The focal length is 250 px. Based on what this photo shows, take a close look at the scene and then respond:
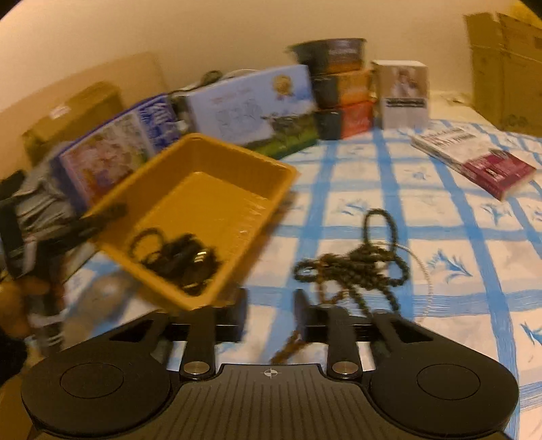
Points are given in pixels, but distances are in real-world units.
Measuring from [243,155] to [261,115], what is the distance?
0.14 m

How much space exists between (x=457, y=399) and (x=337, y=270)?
0.23 metres

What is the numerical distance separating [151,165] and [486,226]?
0.50m

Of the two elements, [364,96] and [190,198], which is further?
[364,96]

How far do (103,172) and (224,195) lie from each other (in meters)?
0.22

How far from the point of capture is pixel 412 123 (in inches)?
21.23

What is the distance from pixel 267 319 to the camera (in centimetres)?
24.9

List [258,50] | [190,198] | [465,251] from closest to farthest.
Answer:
[465,251] < [190,198] < [258,50]

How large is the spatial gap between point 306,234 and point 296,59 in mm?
441

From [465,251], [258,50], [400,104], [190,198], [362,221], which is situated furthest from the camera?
[258,50]

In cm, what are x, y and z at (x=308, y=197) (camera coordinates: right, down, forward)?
(6.2, -6.0, 40.5)

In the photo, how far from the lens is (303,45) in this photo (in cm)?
44.2

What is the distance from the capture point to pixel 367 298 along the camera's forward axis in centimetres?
24.0

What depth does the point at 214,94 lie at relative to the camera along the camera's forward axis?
40.9 cm

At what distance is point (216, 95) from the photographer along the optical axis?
411 mm

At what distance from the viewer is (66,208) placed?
367mm

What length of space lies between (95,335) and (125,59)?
137.4 centimetres

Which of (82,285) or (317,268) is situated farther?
(82,285)

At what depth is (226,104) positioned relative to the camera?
430 millimetres

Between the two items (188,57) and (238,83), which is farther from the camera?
(188,57)

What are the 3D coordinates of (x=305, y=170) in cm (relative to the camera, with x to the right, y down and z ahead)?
(6.8, -12.4, 48.0)

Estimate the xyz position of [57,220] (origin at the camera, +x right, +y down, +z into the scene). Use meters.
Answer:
(-0.402, -0.025, 0.352)

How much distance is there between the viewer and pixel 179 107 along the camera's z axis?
46.8cm
